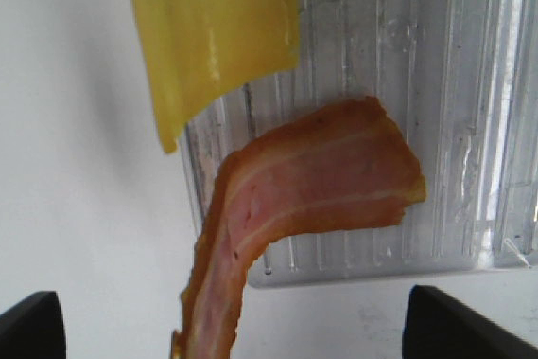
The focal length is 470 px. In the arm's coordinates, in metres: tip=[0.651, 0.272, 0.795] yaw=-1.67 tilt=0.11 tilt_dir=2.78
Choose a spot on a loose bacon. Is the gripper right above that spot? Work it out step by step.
Loose bacon: pixel (302, 195)
Spot straight below the gripper: (234, 272)
Error right in the image ≈ 0.023 m
Error up in the image ≈ 0.008 m
Image right, in the arm's axes = (cos(yaw), sin(yaw)) = (cos(-1.67), sin(-1.67)) = (-0.099, -0.995)
Image up, in the arm's axes = (-sin(yaw), cos(yaw)) = (0.995, -0.099)
Move = error right · image right + error up · image up = 0.023 · (-0.099, -0.995) + 0.008 · (0.995, -0.099) = (0.006, -0.024) m
New position = tip + move = (0.651, 0.272) + (0.006, -0.024) = (0.657, 0.248) m
Distance to move = √(0.006² + (-0.024)²) = 0.025 m
Lined up (within 0.02 m)? 0.025 ≥ 0.02, so no
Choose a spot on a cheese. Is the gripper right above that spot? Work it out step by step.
Cheese: pixel (208, 41)
Spot straight below the gripper: (234, 272)
Error right in the image ≈ -0.009 m
Error up in the image ≈ 0.064 m
Image right, in the arm's axes = (cos(yaw), sin(yaw)) = (cos(-1.67), sin(-1.67)) = (-0.099, -0.995)
Image up, in the arm's axes = (-sin(yaw), cos(yaw)) = (0.995, -0.099)
Move = error right · image right + error up · image up = -0.009 · (-0.099, -0.995) + 0.064 · (0.995, -0.099) = (0.065, 0.003) m
New position = tip + move = (0.651, 0.272) + (0.065, 0.003) = (0.716, 0.275) m
Distance to move = √(0.065² + 0.003²) = 0.065 m
Lined up (within 0.02 m)? 0.065 ≥ 0.02, so no
